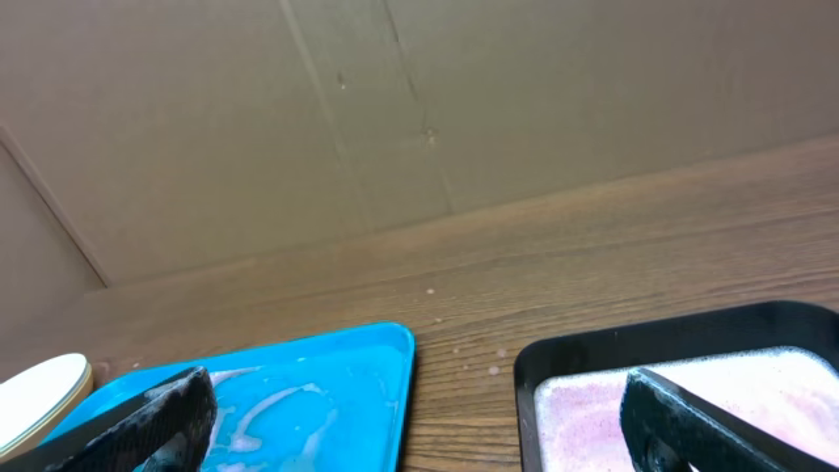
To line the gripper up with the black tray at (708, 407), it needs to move 5.1 cm right.
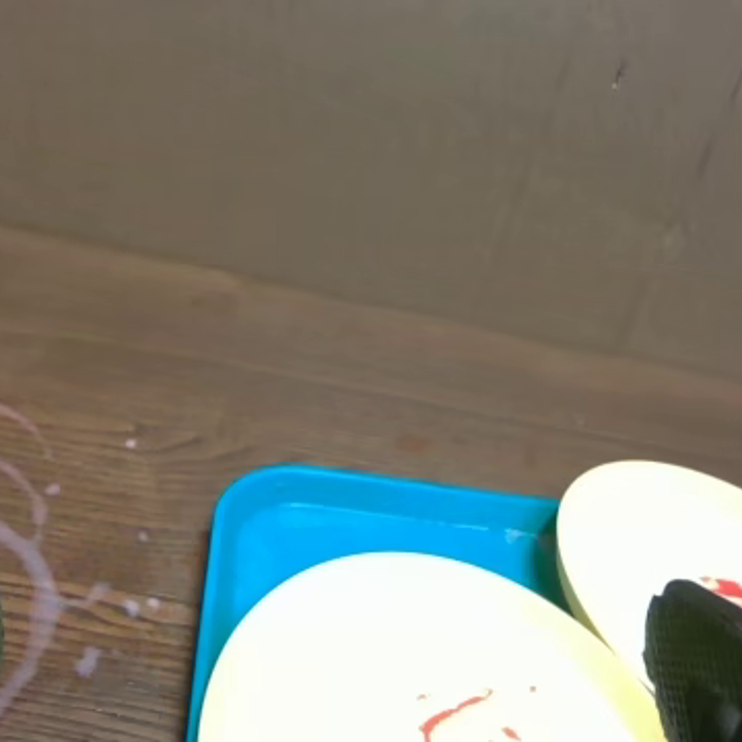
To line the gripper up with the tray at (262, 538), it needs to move 3.1 cm left.
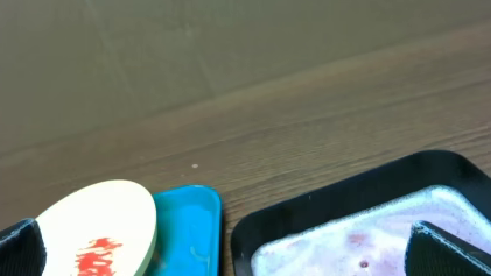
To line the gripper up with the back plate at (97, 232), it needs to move 13.6 cm left.
